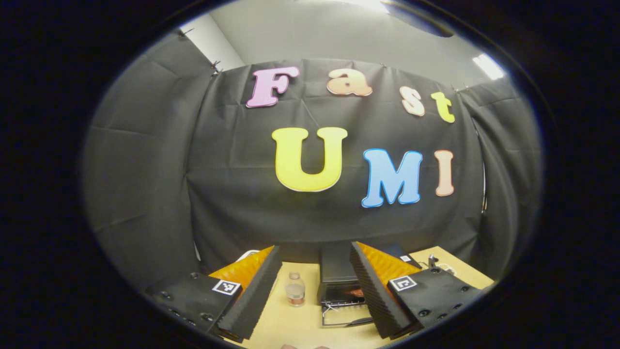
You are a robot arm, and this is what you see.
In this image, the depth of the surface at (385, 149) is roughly 27.7 inches.
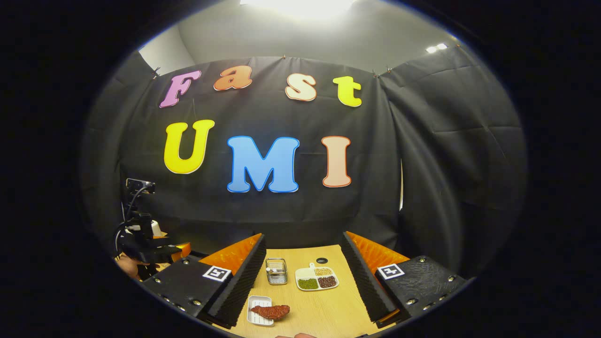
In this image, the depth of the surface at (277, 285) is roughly 15.1 inches.
